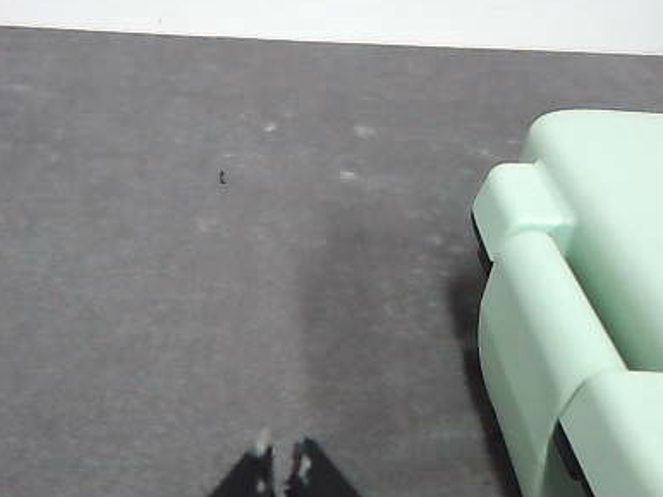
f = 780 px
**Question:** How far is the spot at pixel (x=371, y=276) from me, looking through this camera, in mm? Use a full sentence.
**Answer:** The camera sees the spot at pixel (x=371, y=276) at a depth of 377 mm.

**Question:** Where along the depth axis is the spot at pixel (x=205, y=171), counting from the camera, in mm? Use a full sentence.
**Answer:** The depth of the spot at pixel (x=205, y=171) is 460 mm.

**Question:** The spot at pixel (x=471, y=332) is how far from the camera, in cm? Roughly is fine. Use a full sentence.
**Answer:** The z-distance from the camera to the spot at pixel (x=471, y=332) is 35 cm.

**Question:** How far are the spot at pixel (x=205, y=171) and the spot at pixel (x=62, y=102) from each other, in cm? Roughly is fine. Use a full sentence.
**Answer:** Measured point to point, the spot at pixel (x=205, y=171) and the spot at pixel (x=62, y=102) are 14 cm apart.

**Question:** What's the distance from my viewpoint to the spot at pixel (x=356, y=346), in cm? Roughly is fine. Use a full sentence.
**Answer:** Relative to the camera, the spot at pixel (x=356, y=346) sits at a depth of 33 cm.

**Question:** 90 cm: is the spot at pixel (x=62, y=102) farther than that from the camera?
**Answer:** no

